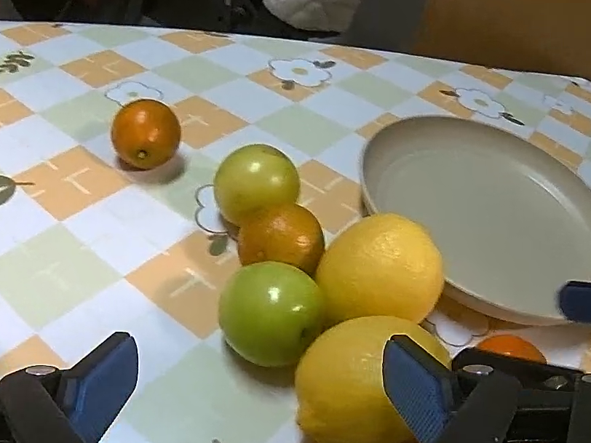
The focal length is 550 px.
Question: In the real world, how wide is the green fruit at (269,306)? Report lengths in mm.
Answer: About 44 millimetres, judging by the image.

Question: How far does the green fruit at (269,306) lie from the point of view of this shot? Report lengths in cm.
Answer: It's about 22.1 centimetres away.

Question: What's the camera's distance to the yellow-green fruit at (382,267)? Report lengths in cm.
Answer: Looks like 23.2 centimetres.

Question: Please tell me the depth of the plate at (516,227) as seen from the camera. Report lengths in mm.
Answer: I'd say 342 millimetres.

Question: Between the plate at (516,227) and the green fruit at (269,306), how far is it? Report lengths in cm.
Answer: Roughly 21.2 centimetres.

